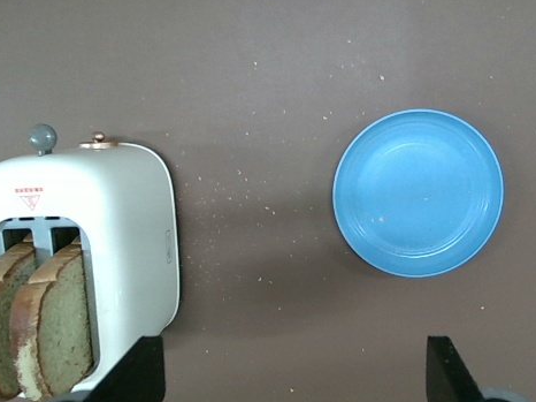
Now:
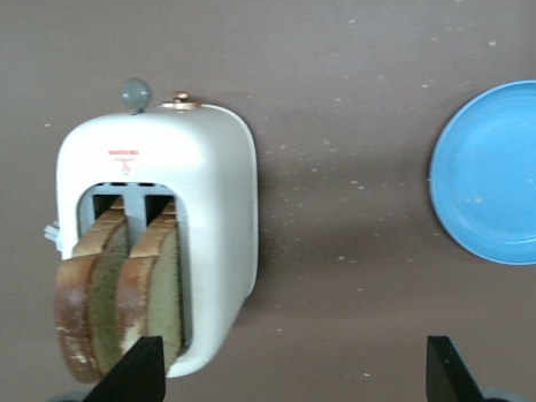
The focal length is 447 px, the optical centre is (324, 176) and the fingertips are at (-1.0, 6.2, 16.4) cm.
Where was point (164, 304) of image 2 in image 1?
[64, 326]
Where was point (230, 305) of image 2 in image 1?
[142, 326]
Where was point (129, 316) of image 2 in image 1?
[21, 336]
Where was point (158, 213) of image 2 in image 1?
[67, 244]
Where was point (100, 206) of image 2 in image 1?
[13, 240]
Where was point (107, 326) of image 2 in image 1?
[7, 349]
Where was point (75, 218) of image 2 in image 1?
out of view
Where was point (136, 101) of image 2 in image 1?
[42, 144]
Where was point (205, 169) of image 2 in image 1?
[106, 203]
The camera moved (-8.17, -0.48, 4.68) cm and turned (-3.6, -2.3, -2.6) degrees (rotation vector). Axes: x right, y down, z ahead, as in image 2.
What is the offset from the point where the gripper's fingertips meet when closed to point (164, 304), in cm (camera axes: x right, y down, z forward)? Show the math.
Match in image 1: (64, 326)
Lens distortion: small
Corrected for the turn = (64, 326) rotated by (3.6, 2.3, 2.6) degrees = (86, 281)
Disparity in x = 86 - 164 = -78 px
Pixels from centre = 86 - 324 = -238 px
Depth = (focal length * move right - pixels from centre * move ahead) / disparity = (447 * (-8.17) - (-238) * 4.68) / (-78) = (-3651.99 - (-1113.84)) / (-78) = -2538.15 / (-78) = 32.5 cm
Right of the camera = (x - centre x) * depth / focal length = (164 - 324) * 32.5 / 447 = -11.6 cm
Down from the camera = (y - centre y) * depth / focal length = (304 - 176) * 32.5 / 447 = 9.3 cm
From the fingertips = (right, down, depth) - fingertips = (-11.6, 9.3, 32.5) - (-1.0, 6.2, 16.4) = (-10.6, 3.1, 16.1) cm
Is that point where the fingertips would close? no
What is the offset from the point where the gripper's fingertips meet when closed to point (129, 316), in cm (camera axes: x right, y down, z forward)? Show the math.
Match in image 1: (21, 336)
Lens distortion: small
Corrected for the turn = (21, 336) rotated by (3.6, 2.3, 2.6) degrees = (46, 289)
Disparity in x = 46 - 129 = -83 px
Pixels from centre = 46 - 324 = -278 px
Depth = (focal length * move right - pixels from centre * move ahead) / disparity = (447 * (-8.17) - (-278) * 4.68) / (-83) = (-3651.99 - (-1301.04)) / (-83) = -2350.95 / (-83) = 28.3 cm
Right of the camera: about -12.5 cm
Down from the camera: about 8.9 cm
From the fingertips = (right, down, depth) - fingertips = (-12.5, 8.9, 28.3) - (-1.0, 6.2, 16.4) = (-11.5, 2.7, 11.9) cm
Is that point where the fingertips would close? no
